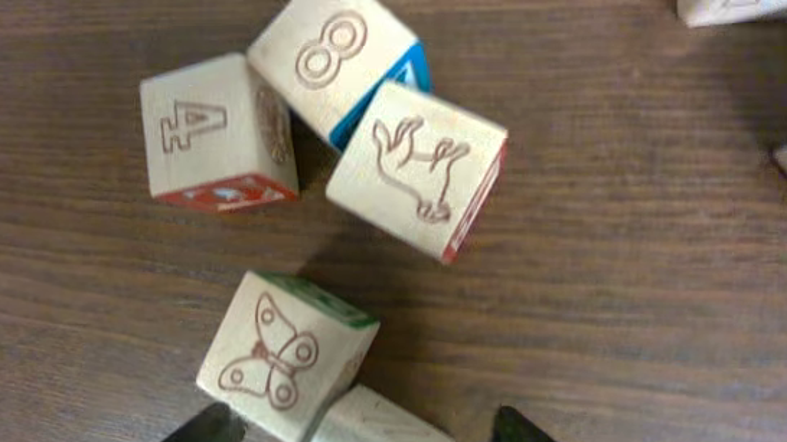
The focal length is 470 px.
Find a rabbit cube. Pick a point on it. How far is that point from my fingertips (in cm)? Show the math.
Where the fingertips would meet: pixel (358, 429), depth ≈ 9.5 cm
Rabbit cube: pixel (417, 164), depth ≈ 10.2 cm
Forward = object depth − fingertip depth = 10.2 − 9.5 = 0.7 cm
Right of the fingertips ≈ 1.3 cm
Down from the fingertips ≈ -5.5 cm
Distance = √(forward² + right² + down²) = √(0.7² + 1.3² + (-5.5)²) = 5.7 cm
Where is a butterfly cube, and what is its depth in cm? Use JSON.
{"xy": [286, 353], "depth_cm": 10.7}
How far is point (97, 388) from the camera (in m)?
0.154
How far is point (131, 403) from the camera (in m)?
0.150
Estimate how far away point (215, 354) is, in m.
0.111
